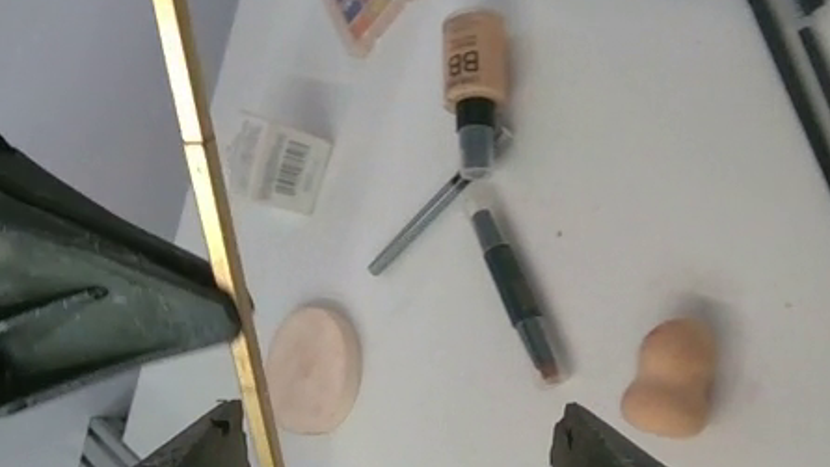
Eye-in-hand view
Tell me which way, left or right, the TCP should go for the round tan disc.
Easy: left.

From this vantage point, how far off is the round tan disc?
Approximately 0.556 m.

